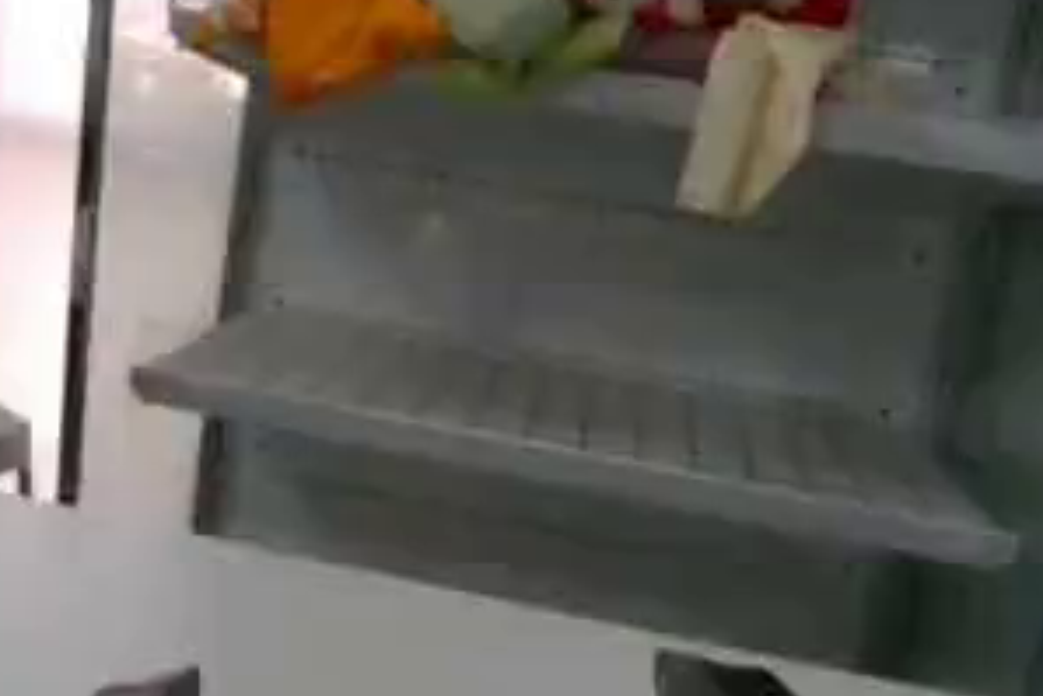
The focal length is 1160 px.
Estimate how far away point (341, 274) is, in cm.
154.4
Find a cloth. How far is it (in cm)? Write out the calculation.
Position in the image: (750, 131)
Endpoints: (710, 216), (791, 26)
Apparent size = sqrt((791 - 710)**2 + (216 - 26)**2) = 207 px
Physical size ~ 18.0 cm
Depth = focal length * physical size / apparent size = 1160 * 18.0 / 207 = 100.9 cm
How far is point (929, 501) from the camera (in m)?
1.180
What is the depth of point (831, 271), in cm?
141.6
